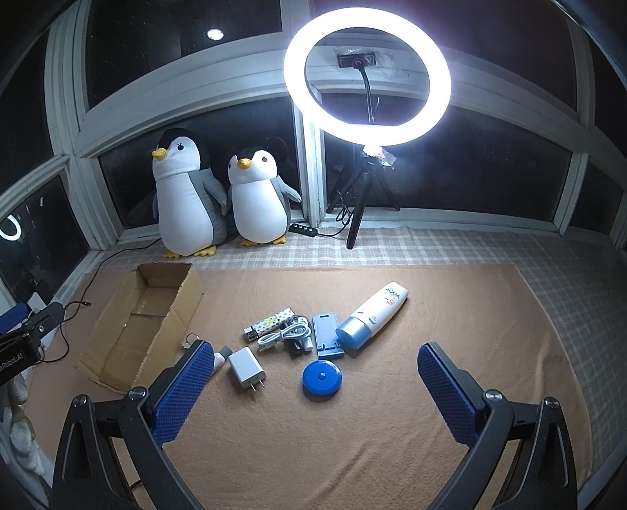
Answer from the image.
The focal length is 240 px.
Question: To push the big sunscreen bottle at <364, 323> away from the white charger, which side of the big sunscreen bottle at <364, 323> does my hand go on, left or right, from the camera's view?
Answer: left

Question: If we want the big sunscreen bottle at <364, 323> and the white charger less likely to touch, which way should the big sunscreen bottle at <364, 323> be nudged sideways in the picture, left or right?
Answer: right

